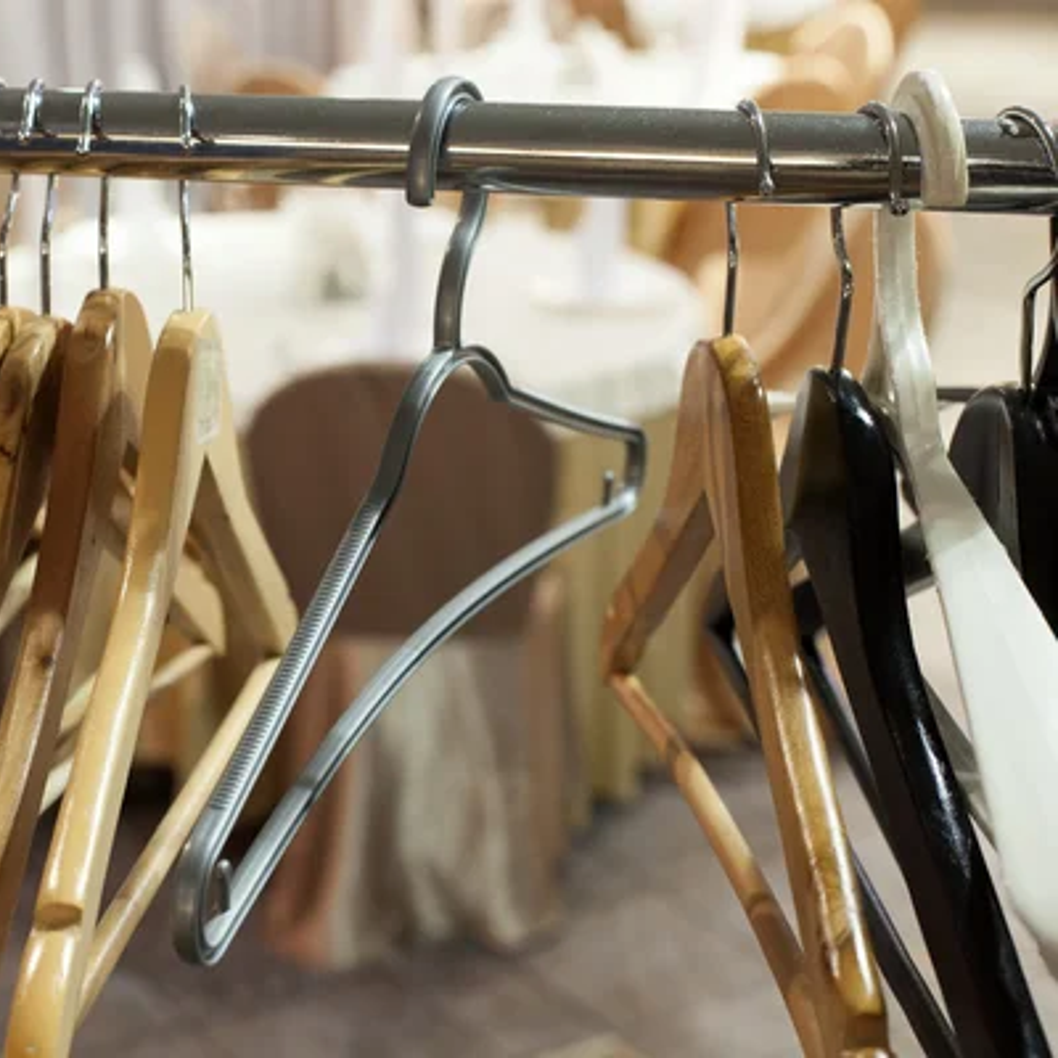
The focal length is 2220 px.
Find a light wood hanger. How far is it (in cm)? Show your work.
Location: (781, 696)
Opposite edges: (691, 353), (829, 1051)
Apparent span = √((829 − 691)² + (1051 − 353)²) = 712 px
Actual span ≈ 20.0 cm
Depth = focal length × actual span / apparent span = 2220 × 20.0 / 712 = 62.4 cm
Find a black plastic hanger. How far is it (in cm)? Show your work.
Location: (892, 707)
Opposite edges: (837, 223), (979, 1048)
Apparent span = √((979 − 837)² + (1048 − 223)²) = 837 px
Actual span ≈ 22.3 cm
Depth = focal length × actual span / apparent span = 2220 × 22.3 / 837 = 59.1 cm
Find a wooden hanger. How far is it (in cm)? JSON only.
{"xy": [40, 667], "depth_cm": 62.6}
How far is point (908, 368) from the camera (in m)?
0.632
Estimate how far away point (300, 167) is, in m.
0.655
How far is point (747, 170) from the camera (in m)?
0.621
